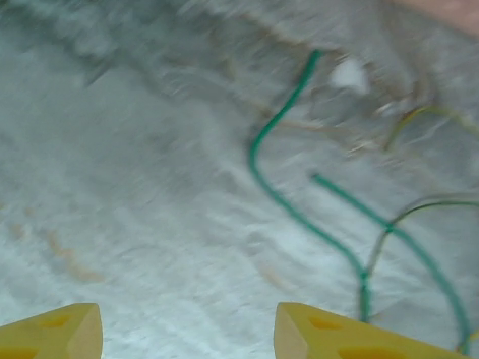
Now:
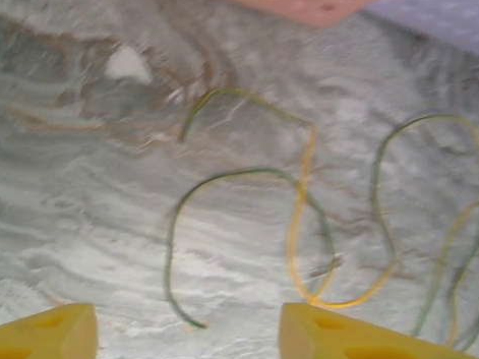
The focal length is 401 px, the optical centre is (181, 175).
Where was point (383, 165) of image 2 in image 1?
out of view
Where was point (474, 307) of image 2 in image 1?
out of view
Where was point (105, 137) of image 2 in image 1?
[323, 138]
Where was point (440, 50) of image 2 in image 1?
out of view
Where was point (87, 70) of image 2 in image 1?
[317, 77]
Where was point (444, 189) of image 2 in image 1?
out of view
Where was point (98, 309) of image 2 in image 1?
[297, 286]
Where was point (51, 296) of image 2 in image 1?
[263, 268]
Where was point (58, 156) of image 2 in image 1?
[284, 149]
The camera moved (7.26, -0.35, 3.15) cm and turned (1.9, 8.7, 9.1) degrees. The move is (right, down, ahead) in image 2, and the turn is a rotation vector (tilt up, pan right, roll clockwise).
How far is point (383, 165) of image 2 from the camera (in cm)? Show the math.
Match in image 1: out of view, so can't triangulate
Depth by eye ≈ 23.7 cm
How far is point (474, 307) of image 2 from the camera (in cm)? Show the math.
Match in image 1: out of view, so can't triangulate
Depth by eye ≈ 25.0 cm
